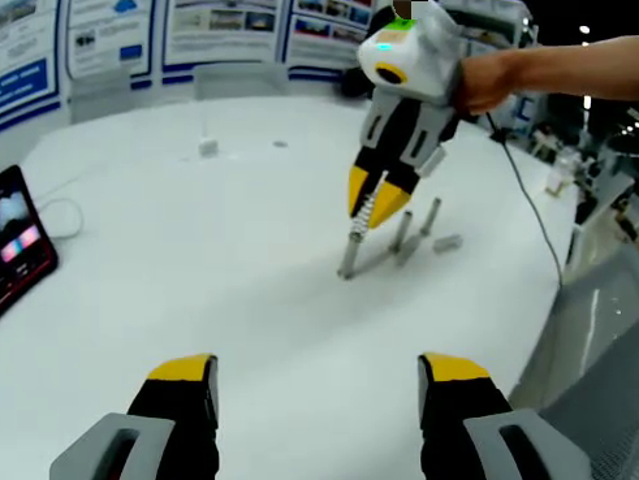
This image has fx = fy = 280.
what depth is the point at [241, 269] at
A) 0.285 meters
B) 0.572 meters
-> A)
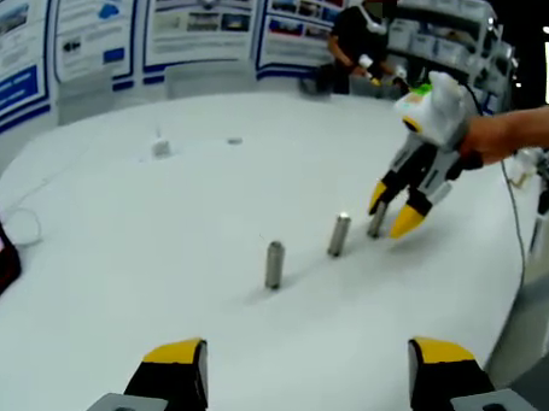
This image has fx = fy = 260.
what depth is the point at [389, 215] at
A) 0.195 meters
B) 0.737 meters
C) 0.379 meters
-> C)
